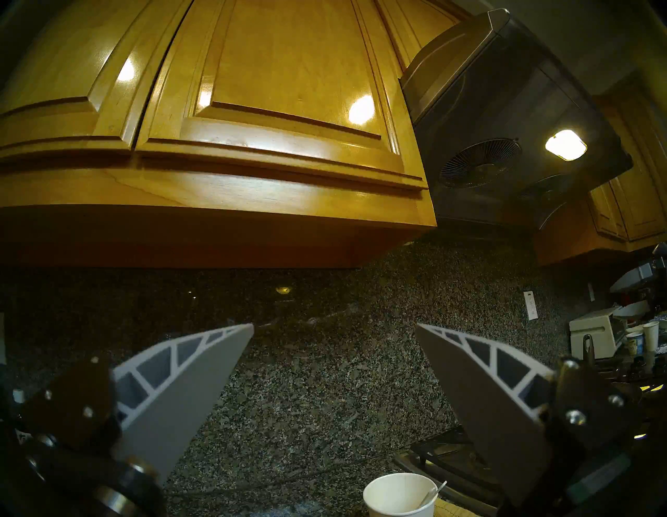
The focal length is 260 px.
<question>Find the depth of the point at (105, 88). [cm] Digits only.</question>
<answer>24.1</answer>
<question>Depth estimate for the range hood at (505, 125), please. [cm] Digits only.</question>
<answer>47.4</answer>
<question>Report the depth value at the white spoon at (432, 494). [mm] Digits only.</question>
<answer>240</answer>
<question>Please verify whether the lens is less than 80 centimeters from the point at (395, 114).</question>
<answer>Yes</answer>
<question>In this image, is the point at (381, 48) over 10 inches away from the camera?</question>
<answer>Yes</answer>
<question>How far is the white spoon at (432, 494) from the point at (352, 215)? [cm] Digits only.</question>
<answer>36.2</answer>
